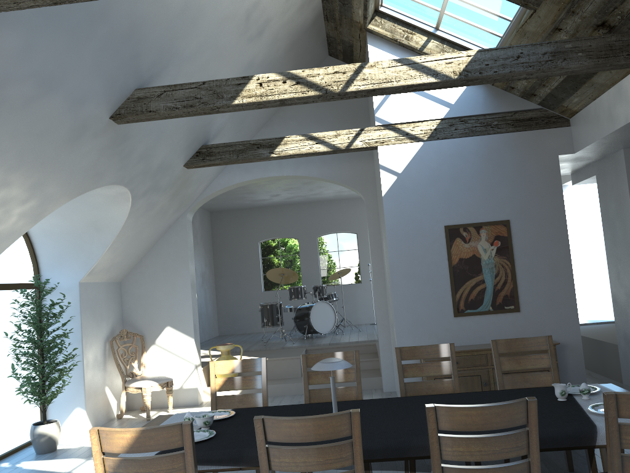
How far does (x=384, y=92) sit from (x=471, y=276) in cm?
264

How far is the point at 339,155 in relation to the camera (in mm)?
7731

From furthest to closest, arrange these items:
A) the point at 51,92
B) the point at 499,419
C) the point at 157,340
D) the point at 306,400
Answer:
1. the point at 157,340
2. the point at 306,400
3. the point at 51,92
4. the point at 499,419

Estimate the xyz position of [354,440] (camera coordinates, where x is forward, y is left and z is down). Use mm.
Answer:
(2356, -169, 878)

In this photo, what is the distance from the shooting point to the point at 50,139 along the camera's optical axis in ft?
13.8

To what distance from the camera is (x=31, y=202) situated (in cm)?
463

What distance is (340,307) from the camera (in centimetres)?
1269

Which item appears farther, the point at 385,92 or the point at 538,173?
the point at 538,173

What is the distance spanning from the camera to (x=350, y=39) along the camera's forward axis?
6973 millimetres

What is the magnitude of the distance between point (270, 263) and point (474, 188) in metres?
7.41

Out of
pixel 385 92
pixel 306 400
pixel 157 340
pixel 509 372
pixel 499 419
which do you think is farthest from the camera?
pixel 157 340

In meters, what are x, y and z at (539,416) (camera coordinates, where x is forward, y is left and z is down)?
(2.96, -1.22, 0.97)

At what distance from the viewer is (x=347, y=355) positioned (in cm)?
434

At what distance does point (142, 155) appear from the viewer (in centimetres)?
559

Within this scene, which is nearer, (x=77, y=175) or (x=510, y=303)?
(x=77, y=175)

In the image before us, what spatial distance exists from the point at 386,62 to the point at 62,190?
3038 mm

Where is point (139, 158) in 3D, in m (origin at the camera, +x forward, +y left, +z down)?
(5.59, 1.80, -0.80)

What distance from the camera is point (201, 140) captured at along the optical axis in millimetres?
6487

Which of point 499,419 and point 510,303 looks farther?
point 510,303

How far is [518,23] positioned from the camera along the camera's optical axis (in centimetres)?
530

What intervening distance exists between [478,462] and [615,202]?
4934 millimetres

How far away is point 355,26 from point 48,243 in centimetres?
454

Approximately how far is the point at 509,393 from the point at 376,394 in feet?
13.0
